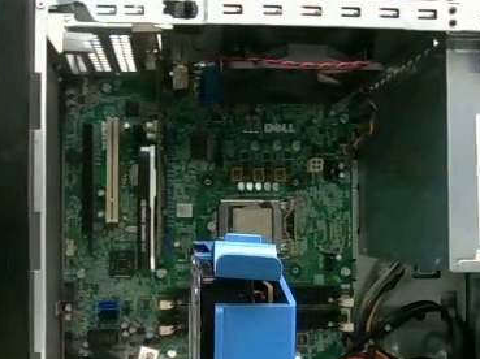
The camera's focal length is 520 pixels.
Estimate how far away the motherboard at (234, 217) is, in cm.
43.8
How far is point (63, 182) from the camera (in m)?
0.42
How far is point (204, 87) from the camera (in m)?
0.42
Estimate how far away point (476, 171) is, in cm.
30.2
